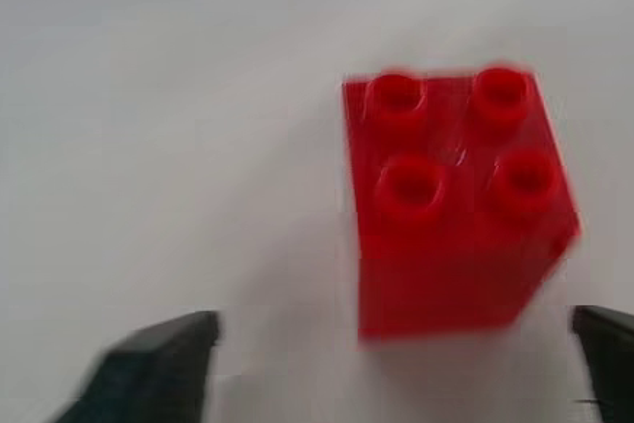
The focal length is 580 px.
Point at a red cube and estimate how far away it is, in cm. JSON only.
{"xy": [457, 199], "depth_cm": 8.9}
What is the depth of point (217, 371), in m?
0.11
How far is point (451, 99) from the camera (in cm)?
9.9
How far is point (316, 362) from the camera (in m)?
0.12
